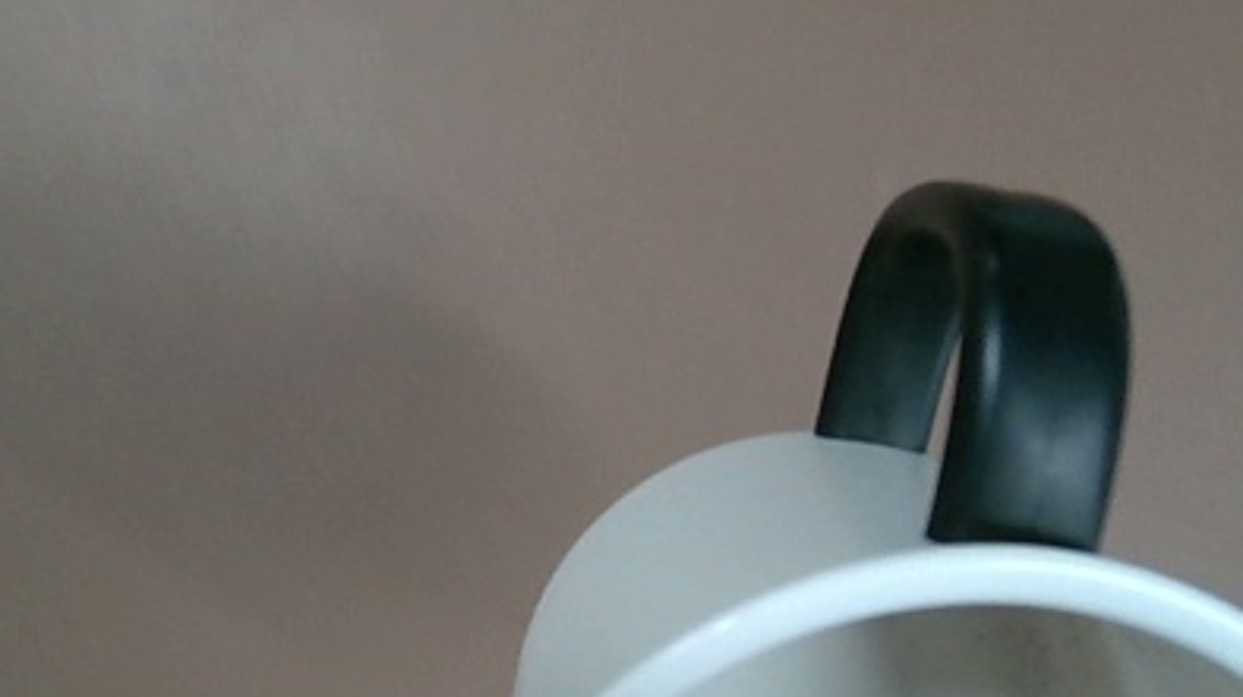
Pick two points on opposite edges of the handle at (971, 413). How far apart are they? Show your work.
True span ≈ 3.4 cm
Opposite edges: (946, 542), (1016, 192)
Span in pixels = √((1016 - 946)² + (542 - 192)²) = 357 px
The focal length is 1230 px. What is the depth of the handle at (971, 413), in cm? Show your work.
Depth = focal length × true span / span in pixels = 1230 × 3.4 / 357 = 11.7 cm
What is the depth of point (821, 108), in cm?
39.9
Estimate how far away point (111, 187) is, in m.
0.406
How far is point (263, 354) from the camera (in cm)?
40.1
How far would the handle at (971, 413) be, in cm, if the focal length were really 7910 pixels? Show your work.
Depth = focal length × true span / span in pixels = 7910 × 3.4 / 357 = 75.3 cm
